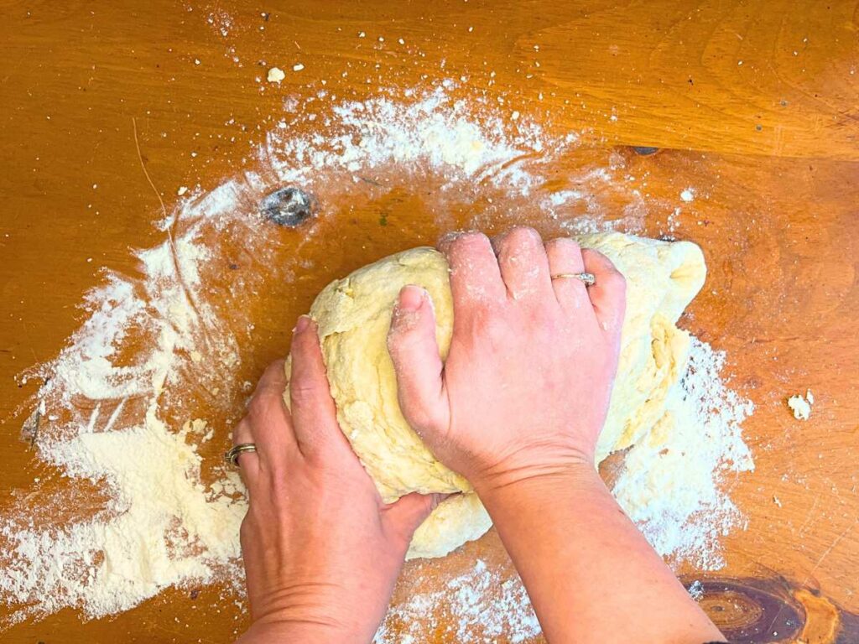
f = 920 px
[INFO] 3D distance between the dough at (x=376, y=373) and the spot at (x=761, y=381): 21.6cm.
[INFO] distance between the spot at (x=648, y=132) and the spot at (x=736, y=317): 11.0cm.
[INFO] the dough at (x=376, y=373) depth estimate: 42.1cm.
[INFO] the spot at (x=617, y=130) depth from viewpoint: 48.9cm.
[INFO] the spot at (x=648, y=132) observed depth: 48.9cm.
